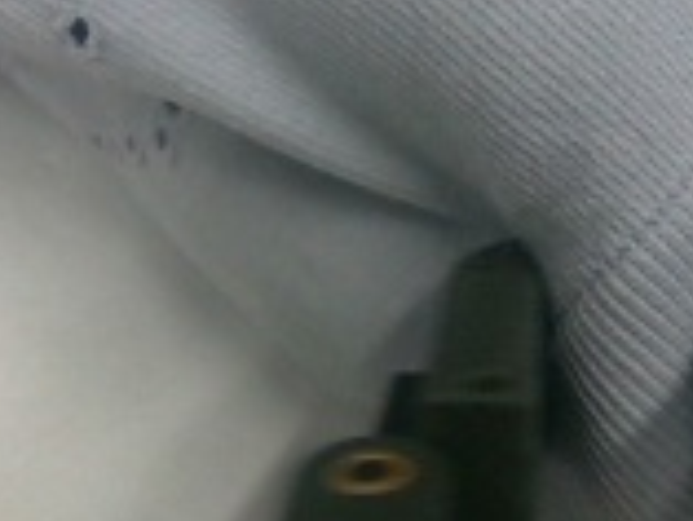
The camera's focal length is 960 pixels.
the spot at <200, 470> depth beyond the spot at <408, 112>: 34 mm
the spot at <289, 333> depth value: 136 mm
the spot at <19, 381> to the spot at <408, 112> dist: 72 mm
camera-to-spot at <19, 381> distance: 141 mm
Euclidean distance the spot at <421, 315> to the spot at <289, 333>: 31 mm
